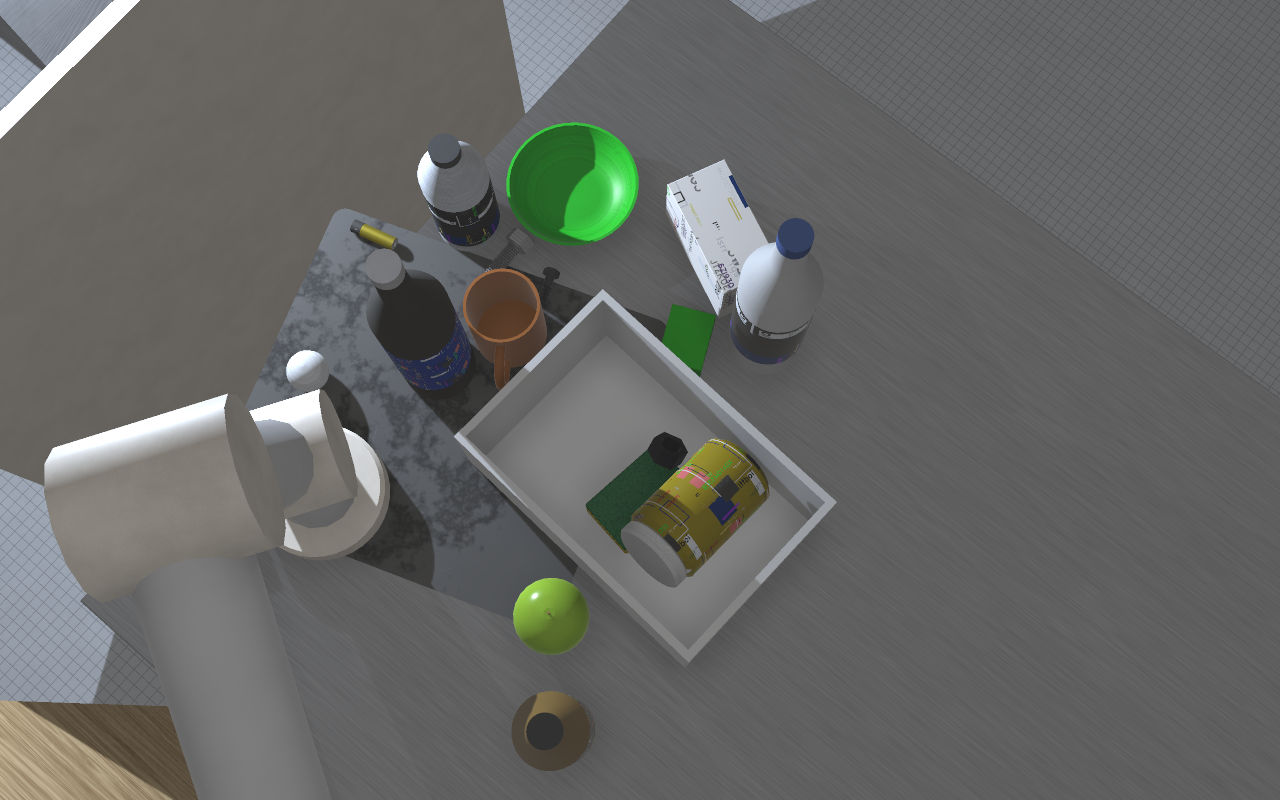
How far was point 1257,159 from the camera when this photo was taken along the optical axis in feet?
7.66

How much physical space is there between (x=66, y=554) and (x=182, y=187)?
2.986 feet

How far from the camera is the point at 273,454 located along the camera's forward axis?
3.166ft

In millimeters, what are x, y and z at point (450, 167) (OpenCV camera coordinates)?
(-178, -219, 1226)

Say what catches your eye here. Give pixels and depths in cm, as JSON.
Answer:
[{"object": "nut", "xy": [667, 450], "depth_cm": 127.1}, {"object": "box", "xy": [714, 230], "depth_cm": 130.7}]

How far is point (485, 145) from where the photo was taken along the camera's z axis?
7.421 ft

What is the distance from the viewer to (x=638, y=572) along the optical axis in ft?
4.27

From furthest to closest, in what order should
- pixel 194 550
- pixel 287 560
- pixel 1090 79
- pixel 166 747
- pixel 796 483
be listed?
pixel 1090 79 > pixel 166 747 > pixel 287 560 > pixel 796 483 > pixel 194 550

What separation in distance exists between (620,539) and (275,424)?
36.6 cm

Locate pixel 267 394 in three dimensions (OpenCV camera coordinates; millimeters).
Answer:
(-386, -6, 1351)

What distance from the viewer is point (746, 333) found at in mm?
1249

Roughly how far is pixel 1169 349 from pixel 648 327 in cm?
54.4

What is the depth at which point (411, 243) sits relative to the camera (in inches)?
54.72

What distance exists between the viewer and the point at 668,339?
133.6 cm

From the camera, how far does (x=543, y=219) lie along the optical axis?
4.555 ft

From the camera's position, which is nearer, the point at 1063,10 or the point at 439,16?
the point at 439,16

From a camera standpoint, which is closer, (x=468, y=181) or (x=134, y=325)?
(x=468, y=181)

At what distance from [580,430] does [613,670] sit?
0.799 ft
